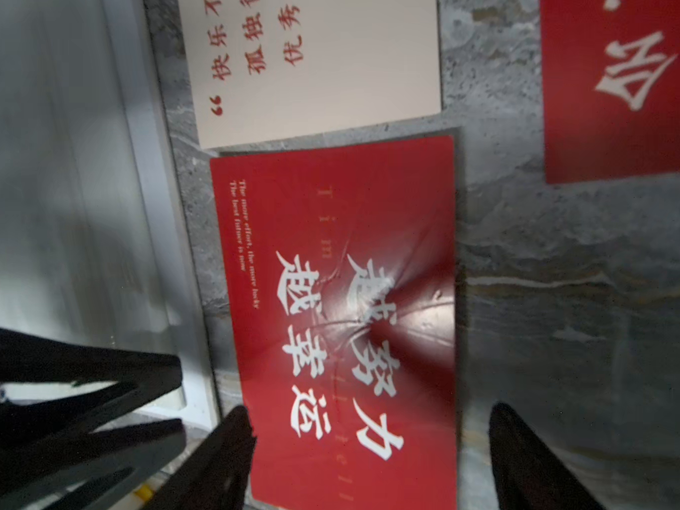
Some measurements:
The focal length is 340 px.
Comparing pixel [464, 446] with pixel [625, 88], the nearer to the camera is pixel [625, 88].
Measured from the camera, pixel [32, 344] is thirteen centimetres away.
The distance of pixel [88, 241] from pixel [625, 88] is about twenty-two centimetres.
